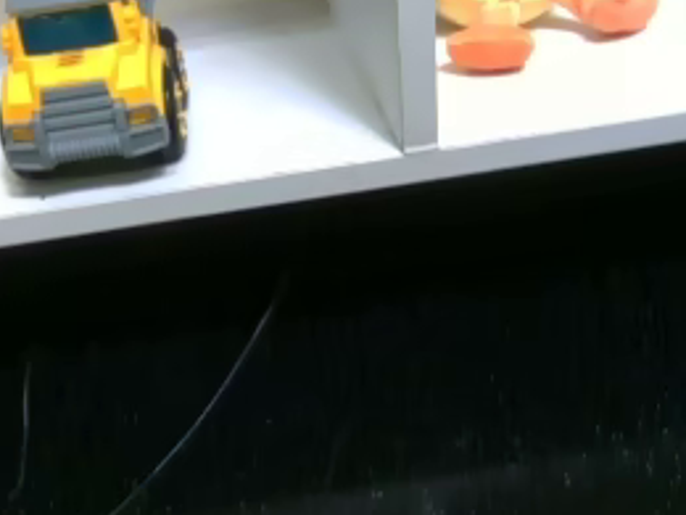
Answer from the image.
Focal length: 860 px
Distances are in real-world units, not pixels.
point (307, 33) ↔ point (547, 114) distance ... 5.6 in.
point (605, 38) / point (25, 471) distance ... 11.9 in.
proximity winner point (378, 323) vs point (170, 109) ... Point (170, 109).
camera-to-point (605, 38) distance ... 15.2 in.
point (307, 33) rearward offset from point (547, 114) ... 3.5 in.
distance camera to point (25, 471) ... 12.3 in.
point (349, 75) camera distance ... 14.6 in.
